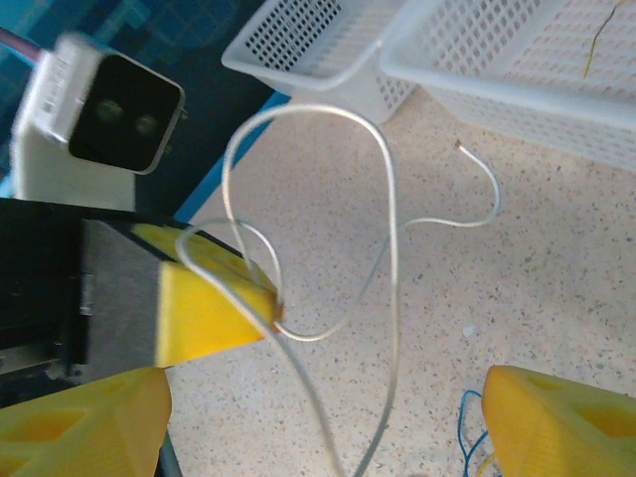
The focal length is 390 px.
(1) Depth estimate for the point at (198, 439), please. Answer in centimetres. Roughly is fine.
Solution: 39 centimeters.
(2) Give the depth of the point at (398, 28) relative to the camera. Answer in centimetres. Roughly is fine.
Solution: 35 centimeters.
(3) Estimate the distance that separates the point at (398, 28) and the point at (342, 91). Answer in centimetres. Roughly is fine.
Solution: 8 centimeters.
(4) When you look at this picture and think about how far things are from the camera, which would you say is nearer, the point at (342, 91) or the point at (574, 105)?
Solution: The point at (574, 105).
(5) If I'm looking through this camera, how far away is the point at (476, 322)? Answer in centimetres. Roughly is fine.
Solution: 29 centimeters.
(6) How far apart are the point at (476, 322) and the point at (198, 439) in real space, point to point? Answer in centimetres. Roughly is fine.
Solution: 30 centimeters.
